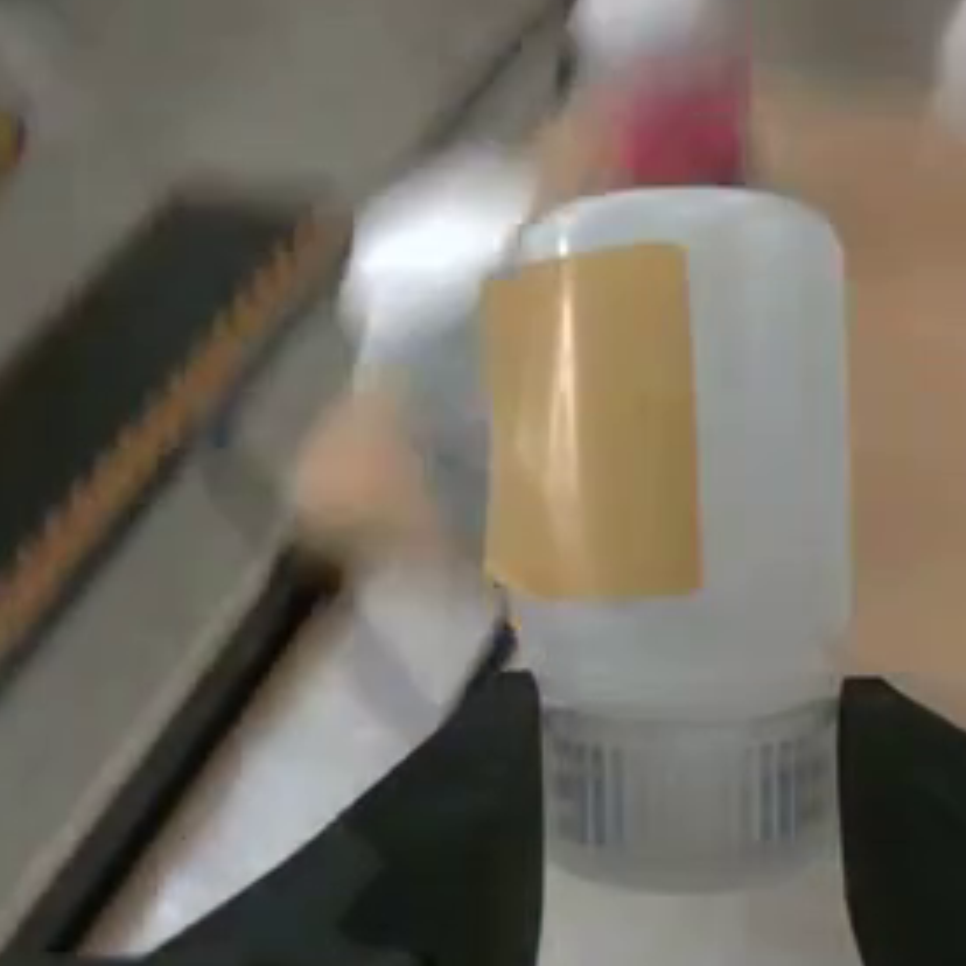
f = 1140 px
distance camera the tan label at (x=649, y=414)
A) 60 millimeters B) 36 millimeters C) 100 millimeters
C
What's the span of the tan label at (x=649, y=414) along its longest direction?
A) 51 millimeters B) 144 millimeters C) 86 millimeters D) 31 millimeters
D
